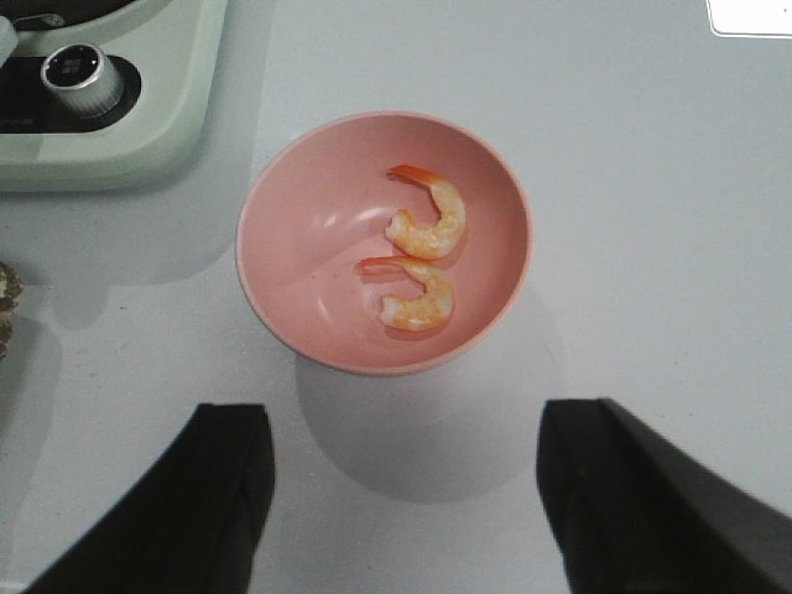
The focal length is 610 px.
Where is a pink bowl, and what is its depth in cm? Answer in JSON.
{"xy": [290, 285], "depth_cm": 30.5}
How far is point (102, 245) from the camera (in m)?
0.352
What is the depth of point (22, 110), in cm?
31.6
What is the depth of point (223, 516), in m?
0.084
